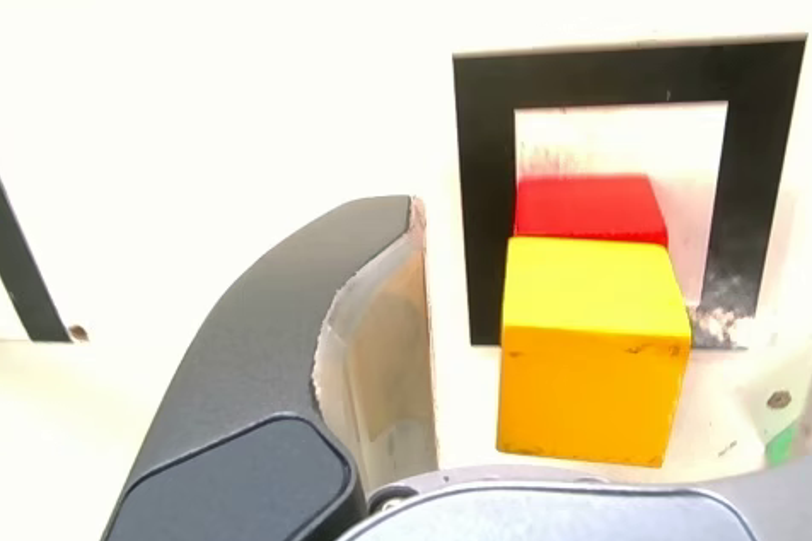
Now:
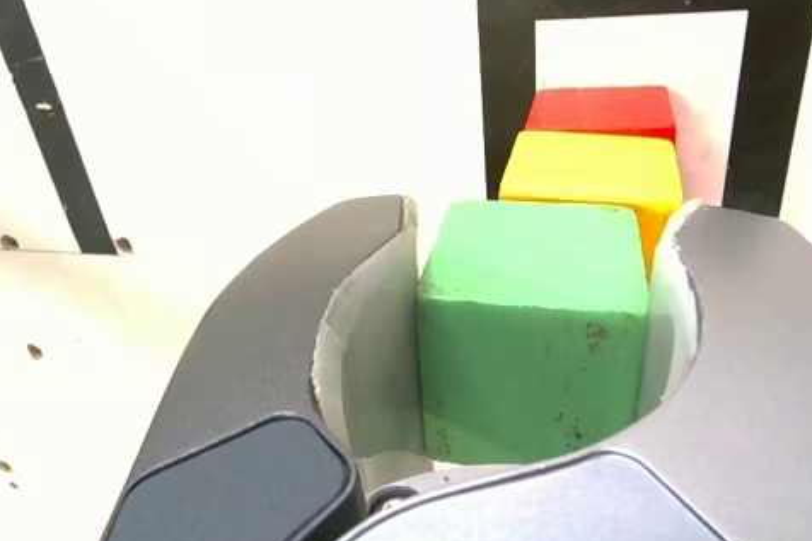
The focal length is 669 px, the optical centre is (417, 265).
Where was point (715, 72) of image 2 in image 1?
[696, 161]
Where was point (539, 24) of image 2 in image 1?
[519, 114]
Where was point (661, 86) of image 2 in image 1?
[642, 173]
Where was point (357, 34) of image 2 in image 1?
[328, 124]
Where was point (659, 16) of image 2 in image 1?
[640, 108]
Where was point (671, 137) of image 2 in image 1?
[663, 243]
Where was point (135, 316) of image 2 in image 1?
[92, 403]
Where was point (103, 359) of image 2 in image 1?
[57, 446]
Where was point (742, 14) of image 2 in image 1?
[723, 106]
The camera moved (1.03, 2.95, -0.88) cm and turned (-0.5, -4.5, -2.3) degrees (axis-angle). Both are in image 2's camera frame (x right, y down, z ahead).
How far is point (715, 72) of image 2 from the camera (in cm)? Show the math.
Same point in image 1: (696, 161)
Lens distortion: small
Corrected for the turn = (696, 161) rotated by (0.5, 4.5, 2.3) degrees = (765, 164)
Shift in y = 164 - 72 = 92 px
Pixels from centre = 164 - 265 = -101 px
Depth = (focal length * move down - pixels from centre * move ahead) / shift = (669 * 2.95 - (-101) * (-0.88)) / 92 = (1973.55 - 88.88) / 92 = 1884.67 / 92 = 20.5 cm
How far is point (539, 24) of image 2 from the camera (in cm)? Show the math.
Same point in image 1: (519, 114)
Lens distortion: small
Corrected for the turn = (519, 114) rotated by (0.5, 4.5, 2.3) degrees = (580, 111)
Shift in y = 111 - 24 = 87 px
Pixels from centre = 111 - 265 = -154 px
Depth = (focal length * move down - pixels from centre * move ahead) / shift = (669 * 2.95 - (-154) * (-0.88)) / 87 = (1973.55 - 135.52) / 87 = 1838.03 / 87 = 21.1 cm
